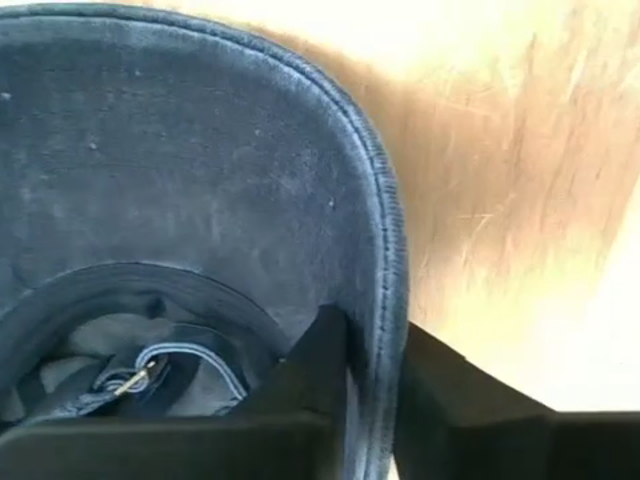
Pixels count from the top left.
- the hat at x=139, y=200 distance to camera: 12.8 centimetres
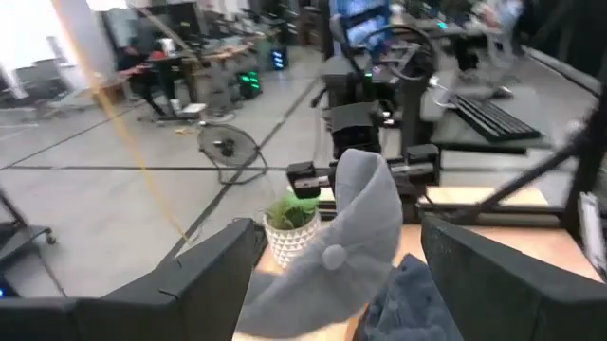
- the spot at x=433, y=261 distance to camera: 9.7 centimetres
